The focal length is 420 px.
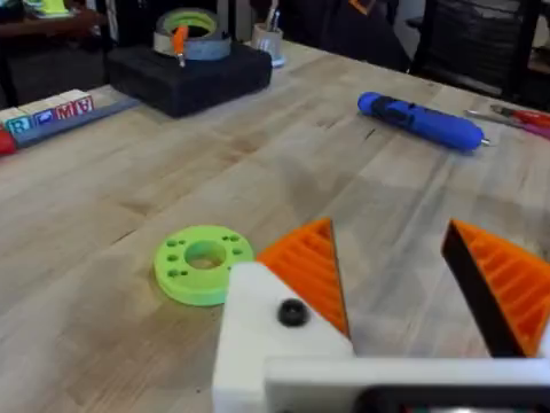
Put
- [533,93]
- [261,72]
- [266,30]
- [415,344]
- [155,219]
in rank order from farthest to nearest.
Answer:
[533,93]
[266,30]
[261,72]
[155,219]
[415,344]

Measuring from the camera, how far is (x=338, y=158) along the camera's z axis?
589mm

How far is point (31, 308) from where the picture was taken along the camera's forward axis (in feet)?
1.132

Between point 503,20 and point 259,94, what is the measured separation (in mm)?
1313

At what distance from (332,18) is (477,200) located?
1477 mm

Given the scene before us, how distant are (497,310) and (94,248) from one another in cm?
37.2

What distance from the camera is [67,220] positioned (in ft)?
1.426

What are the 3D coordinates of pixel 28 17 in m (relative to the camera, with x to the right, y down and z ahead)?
(-0.776, -0.593, 1.349)

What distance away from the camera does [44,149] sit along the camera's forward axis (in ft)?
1.780

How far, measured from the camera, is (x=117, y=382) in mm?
299

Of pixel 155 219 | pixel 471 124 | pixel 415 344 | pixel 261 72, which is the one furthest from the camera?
pixel 261 72

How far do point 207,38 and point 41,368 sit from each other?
54.2cm

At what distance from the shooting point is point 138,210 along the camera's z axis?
45.8 cm

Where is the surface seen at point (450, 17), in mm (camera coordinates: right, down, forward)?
(717, -768, 1681)

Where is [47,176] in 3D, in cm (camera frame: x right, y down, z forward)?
(-26.4, -3.5, 49.6)

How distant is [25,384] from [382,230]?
13.91 inches

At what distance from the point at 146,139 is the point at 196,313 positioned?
31.7 centimetres

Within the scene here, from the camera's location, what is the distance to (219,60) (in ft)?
2.265

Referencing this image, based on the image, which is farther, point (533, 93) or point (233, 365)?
point (533, 93)

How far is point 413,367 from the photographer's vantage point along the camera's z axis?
0.090 metres

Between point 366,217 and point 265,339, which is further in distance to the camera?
point 366,217

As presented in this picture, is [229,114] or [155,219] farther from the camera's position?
[229,114]

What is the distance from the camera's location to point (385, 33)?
195.0 cm
